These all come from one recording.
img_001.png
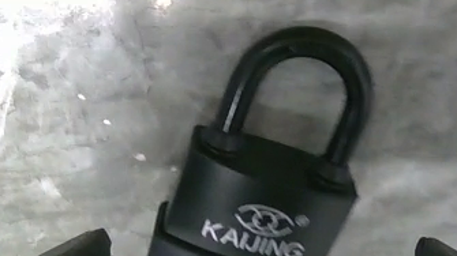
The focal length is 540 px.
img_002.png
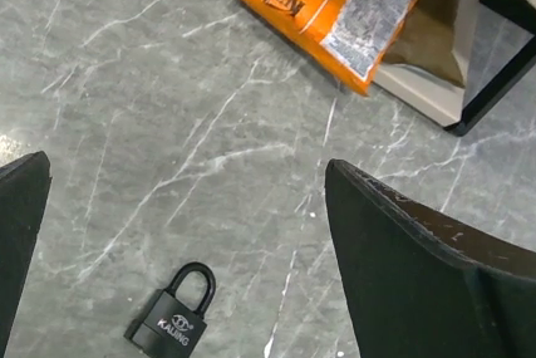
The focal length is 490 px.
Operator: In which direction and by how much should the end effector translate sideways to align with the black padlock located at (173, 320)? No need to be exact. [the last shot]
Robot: It comes to 2 centimeters to the left.
